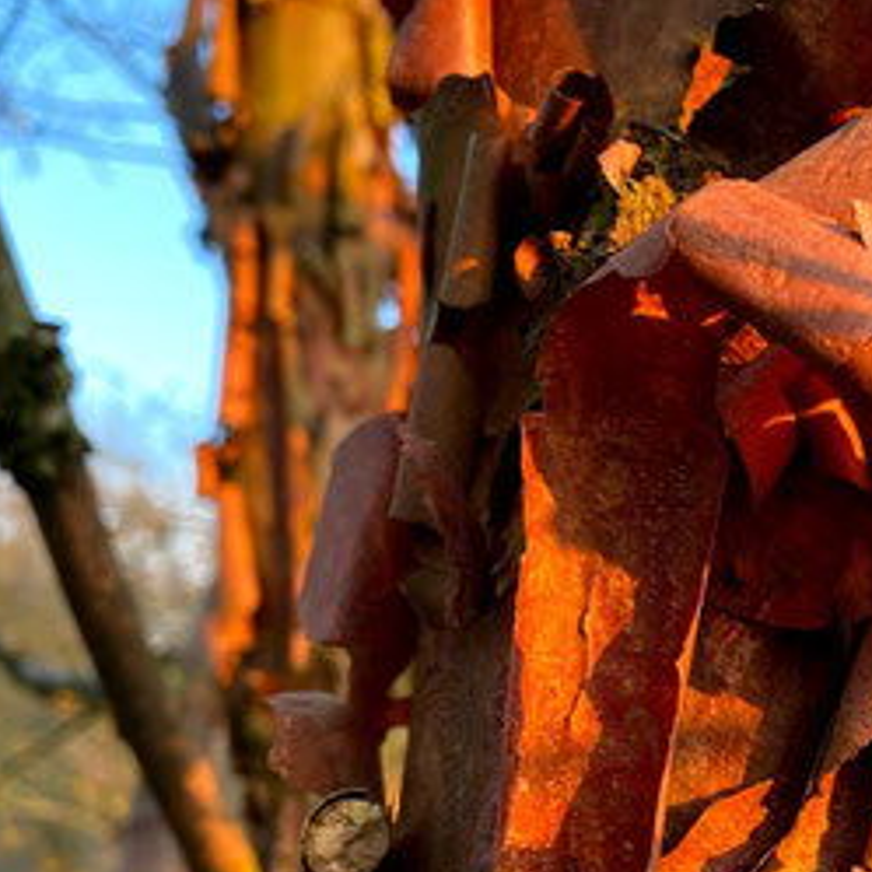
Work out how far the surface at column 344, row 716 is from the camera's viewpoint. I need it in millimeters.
About 353 mm

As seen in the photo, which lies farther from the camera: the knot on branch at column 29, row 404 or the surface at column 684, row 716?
The knot on branch at column 29, row 404

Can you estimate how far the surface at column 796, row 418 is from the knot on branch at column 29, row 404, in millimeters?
About 273 mm

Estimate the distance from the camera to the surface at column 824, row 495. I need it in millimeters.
About 291 mm

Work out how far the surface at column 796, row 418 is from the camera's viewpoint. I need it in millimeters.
About 281 mm

